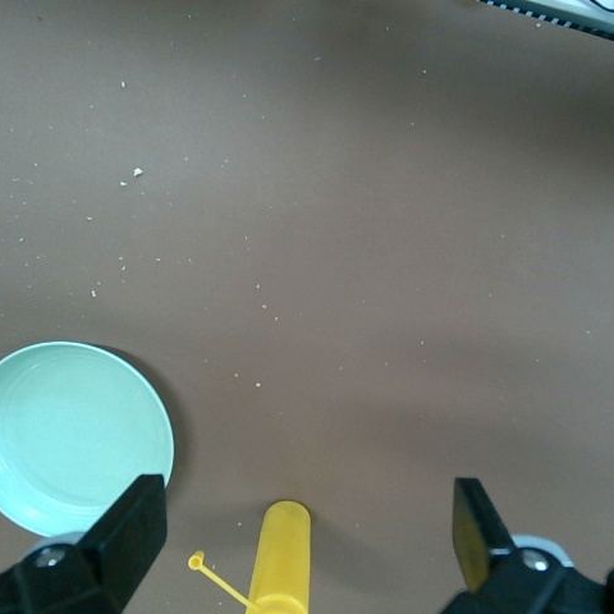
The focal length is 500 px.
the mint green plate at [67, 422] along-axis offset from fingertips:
316 millimeters.
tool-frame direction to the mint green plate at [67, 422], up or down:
Down.
